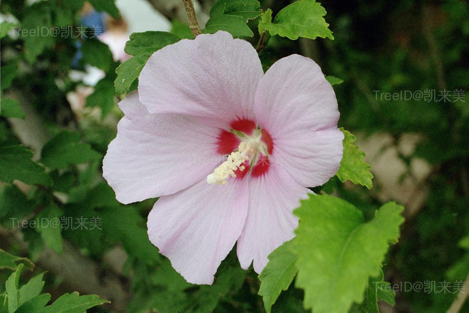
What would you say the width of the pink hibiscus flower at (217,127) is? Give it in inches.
Approx. 3.6in.

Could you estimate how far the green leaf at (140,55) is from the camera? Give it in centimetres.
Approx. 27.8cm.

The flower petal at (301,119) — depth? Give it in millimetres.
Approx. 253mm.

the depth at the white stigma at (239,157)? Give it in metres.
Approx. 0.286m.

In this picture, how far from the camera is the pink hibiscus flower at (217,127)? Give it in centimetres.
Approx. 29.0cm.

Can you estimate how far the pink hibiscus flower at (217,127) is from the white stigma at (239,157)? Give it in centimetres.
Approx. 1.6cm.

